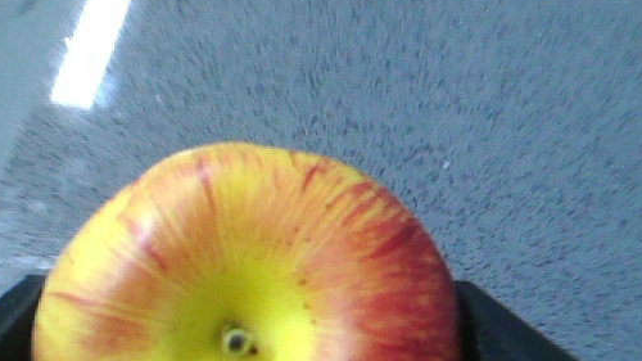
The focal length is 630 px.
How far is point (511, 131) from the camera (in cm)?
40.3
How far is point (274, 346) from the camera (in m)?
0.10
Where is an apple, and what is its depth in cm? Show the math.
Location: (247, 326)
Edges: (36, 318), (457, 318)
Apparent span = 457 − 36 = 421 px
Actual span ≈ 6.8 cm
Distance from the camera = focal length × actual span ÷ apparent span = 630 × 6.8 ÷ 421 = 10.2 cm
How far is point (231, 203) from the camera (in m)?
0.11
